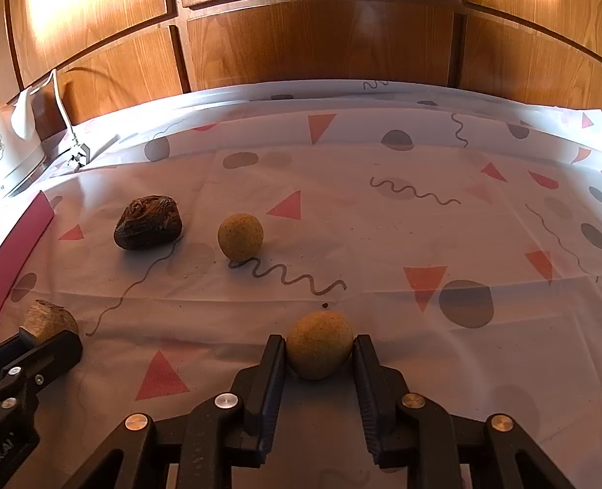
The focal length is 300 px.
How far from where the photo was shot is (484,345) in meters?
0.114

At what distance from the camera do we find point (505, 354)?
4.26 inches

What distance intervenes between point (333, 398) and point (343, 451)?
0.022 m

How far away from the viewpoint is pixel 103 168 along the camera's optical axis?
26.2cm

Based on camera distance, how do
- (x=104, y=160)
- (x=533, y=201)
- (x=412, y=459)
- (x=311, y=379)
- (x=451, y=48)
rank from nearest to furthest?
(x=412, y=459)
(x=311, y=379)
(x=533, y=201)
(x=104, y=160)
(x=451, y=48)

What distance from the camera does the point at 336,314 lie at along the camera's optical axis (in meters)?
0.118

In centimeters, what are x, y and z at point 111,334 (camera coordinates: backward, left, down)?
(-13.2, 10.2, 4.6)

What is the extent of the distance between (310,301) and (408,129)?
19.9cm

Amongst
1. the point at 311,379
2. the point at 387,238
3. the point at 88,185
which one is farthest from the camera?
the point at 88,185

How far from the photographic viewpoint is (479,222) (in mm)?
177

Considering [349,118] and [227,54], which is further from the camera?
[227,54]

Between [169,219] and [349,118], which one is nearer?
[169,219]

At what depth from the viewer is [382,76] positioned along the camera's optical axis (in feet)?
1.189

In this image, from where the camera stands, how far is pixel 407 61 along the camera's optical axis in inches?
13.46

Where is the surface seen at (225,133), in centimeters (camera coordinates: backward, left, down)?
(-26.3, 7.1, -10.5)

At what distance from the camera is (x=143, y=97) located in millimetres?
392

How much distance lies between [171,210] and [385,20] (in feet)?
1.175

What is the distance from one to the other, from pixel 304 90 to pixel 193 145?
182mm

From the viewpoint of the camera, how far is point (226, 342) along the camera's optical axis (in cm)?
12.9

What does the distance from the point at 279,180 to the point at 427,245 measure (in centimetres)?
11.8

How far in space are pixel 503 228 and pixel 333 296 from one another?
0.424 feet

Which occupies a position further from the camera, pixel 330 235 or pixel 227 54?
pixel 227 54

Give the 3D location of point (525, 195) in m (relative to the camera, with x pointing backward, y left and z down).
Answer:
(-0.198, -0.185, -0.044)
